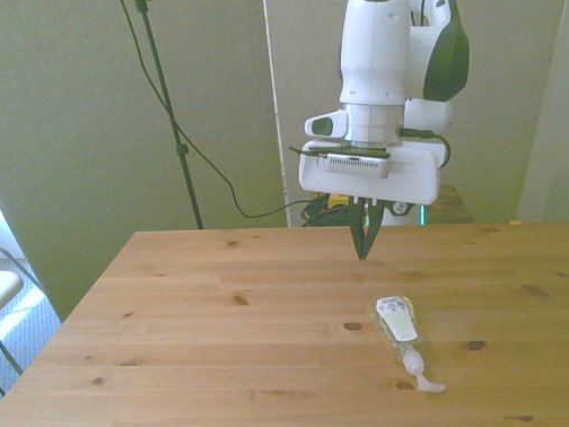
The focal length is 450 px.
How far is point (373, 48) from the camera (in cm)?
53.2
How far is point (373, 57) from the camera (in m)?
0.535
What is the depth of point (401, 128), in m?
0.589
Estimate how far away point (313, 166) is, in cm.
63.9
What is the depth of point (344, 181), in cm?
63.0
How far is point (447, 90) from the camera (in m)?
0.621
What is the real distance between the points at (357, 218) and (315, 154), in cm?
10.9
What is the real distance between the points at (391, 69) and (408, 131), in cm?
8.2
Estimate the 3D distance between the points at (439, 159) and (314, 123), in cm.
17.4
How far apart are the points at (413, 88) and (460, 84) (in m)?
0.064
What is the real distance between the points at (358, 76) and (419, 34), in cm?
12.8
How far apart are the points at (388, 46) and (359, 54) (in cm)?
3.6
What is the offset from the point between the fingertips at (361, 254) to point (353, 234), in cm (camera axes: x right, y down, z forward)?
-1.3, -3.0, -1.9
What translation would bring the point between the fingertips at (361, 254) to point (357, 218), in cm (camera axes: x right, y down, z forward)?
-0.9, -5.2, -3.0
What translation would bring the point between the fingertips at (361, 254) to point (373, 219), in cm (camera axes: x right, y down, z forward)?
1.4, -5.0, -3.8
